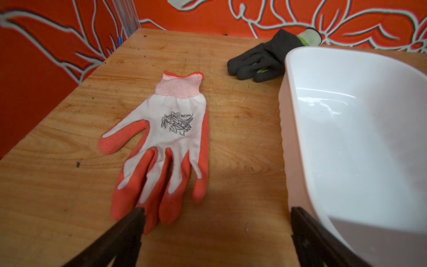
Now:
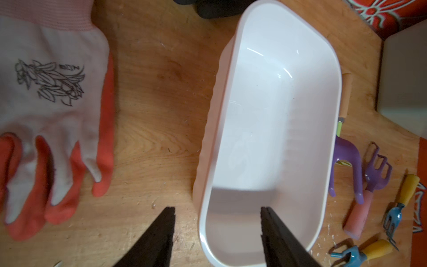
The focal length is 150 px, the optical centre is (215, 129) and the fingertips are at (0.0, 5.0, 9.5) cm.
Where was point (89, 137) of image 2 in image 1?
[195, 146]
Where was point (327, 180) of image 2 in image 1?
out of view
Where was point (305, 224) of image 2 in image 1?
out of view
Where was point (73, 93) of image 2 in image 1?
[186, 128]
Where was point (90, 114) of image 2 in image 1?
[195, 135]
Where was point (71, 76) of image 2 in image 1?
[185, 120]
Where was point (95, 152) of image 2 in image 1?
[198, 157]
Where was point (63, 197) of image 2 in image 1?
[175, 188]
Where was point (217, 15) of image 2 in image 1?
[267, 78]
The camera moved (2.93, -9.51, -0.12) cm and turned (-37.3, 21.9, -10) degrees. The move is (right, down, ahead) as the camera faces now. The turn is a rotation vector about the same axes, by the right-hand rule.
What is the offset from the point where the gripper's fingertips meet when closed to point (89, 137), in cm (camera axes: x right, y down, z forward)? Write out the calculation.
In image 1: (195, 146)
Lens distortion: small
Corrected for the turn = (195, 146) rotated by (37.3, -21.9, 10) degrees = (125, 20)
Disparity in y = 20 - 137 = -117 px
Pixels from centre = 20 - 129 = -109 px
Depth = (focal length × move down - pixels from centre × move ahead) / disparity = (150 × (-9.51) - (-109) × (-0.12)) / (-117) = (-1426.5 - 13.08) / (-117) = -1439.58 / (-117) = 12.3 cm
Right of the camera = (x - centre x) × depth / focal length = (89 - 215) × 12.3 / 150 = -10.3 cm
Down from the camera = (y - centre y) × depth / focal length = (137 - 129) × 12.3 / 150 = 0.7 cm
From the fingertips = (right, down, depth) - fingertips = (-10.3, 0.7, 12.3) - (0.0, 5.0, 9.5) = (-10.3, -4.3, 2.8) cm
Between the fingers? no
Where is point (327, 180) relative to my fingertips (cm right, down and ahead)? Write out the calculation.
In image 1: out of view, so can't triangulate
Estimated depth ≈ 19.8 cm
Right of the camera ≈ 14.7 cm
Down from the camera ≈ 6.3 cm
From the fingertips = (right, down, depth) - fingertips = (14.7, 6.3, 19.8) - (0.0, 5.0, 9.5) = (14.7, 1.3, 10.3) cm
Between the fingers? no
